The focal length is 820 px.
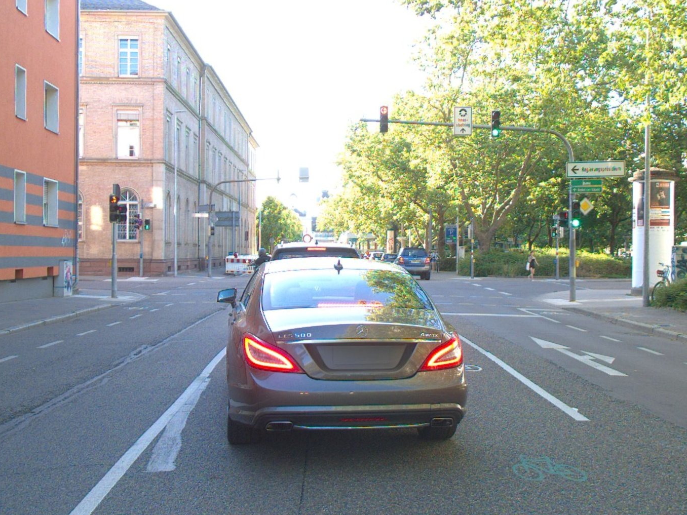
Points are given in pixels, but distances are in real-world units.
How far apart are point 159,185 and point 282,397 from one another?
3993 centimetres

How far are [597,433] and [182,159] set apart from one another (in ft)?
148

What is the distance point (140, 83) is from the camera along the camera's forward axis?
44048mm

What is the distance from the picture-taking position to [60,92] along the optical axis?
2549 centimetres

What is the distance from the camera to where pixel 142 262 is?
43.9 m

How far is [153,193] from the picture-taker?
44.1 metres

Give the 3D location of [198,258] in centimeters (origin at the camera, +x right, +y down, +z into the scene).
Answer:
(-990, 4, 5575)

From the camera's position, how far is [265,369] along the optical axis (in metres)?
5.69

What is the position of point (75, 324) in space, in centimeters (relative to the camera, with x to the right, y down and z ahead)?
(-580, 139, 1771)

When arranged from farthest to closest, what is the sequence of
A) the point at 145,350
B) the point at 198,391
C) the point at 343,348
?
the point at 145,350 > the point at 198,391 > the point at 343,348

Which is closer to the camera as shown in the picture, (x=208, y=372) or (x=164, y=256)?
(x=208, y=372)

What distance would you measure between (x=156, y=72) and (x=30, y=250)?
75.8ft

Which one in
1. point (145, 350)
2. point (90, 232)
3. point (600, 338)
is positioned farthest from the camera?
point (90, 232)

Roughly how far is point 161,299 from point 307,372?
21.5 m

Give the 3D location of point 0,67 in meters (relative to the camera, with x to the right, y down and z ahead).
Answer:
(-8.75, -4.61, 20.83)

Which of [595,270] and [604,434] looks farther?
[595,270]

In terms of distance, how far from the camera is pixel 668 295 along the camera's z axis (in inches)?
854

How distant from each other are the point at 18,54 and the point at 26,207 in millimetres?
3944

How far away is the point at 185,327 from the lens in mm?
16673

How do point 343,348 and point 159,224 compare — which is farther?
point 159,224

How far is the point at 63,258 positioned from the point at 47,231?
5.43 ft

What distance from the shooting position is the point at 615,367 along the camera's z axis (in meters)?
11.4

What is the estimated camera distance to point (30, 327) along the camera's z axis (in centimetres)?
1662
